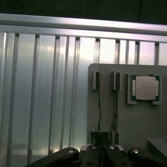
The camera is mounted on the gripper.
From the camera, how far is the holder seen at column 135, row 125 (millimetres)?
253
distance camera the square silver processor chip seen at column 145, row 88
(Unit: millimetres)
242
For the log: distance between the ribbed metal worktop seen at column 35, row 87 and the square silver processor chip seen at column 145, row 88 (millimetres)?
210
Depth to the ribbed metal worktop seen at column 35, row 87, please. (Unit: millimetres)
272
Please tell me the depth of the spot at pixel column 74, row 109 as seen from the camera. (Unit: millimetres)
267
